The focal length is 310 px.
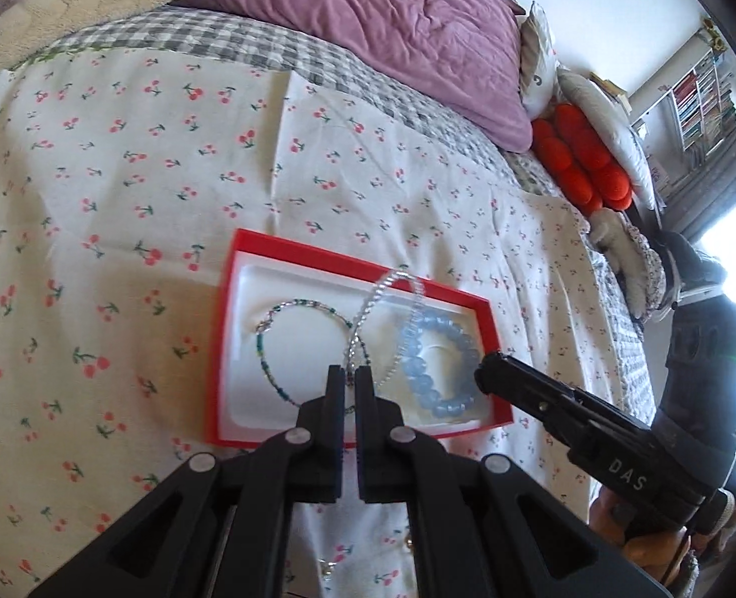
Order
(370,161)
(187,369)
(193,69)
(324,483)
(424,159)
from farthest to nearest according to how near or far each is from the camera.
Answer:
(424,159), (370,161), (193,69), (187,369), (324,483)

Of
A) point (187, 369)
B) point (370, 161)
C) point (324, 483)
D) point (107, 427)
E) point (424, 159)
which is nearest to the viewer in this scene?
point (324, 483)

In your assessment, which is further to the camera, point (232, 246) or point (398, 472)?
point (232, 246)

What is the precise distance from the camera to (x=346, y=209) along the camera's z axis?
9.29 inches

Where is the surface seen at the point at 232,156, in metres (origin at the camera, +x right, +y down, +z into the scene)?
(-0.100, -0.108, 0.198)

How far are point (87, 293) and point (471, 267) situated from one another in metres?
0.30

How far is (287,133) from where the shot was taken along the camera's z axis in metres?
0.22

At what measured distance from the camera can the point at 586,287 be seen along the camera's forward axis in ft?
1.41

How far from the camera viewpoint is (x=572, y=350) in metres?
0.33

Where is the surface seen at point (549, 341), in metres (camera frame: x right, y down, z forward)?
(0.236, 0.055, 0.345)

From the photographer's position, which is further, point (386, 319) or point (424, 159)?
point (424, 159)

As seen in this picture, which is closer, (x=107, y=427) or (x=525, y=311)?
(x=107, y=427)

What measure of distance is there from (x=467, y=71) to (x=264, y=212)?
1.762 feet

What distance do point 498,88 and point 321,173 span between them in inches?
21.40

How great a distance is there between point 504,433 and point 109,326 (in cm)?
30.2

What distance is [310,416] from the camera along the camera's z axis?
0.09 m

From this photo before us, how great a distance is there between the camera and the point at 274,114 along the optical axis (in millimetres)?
213

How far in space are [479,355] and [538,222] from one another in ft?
1.20

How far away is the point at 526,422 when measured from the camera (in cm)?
26.0

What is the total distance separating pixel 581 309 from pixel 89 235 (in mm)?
599

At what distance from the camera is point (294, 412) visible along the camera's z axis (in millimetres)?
121

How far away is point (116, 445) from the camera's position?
3.46 inches

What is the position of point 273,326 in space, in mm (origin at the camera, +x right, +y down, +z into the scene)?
(-43, 13, 136)
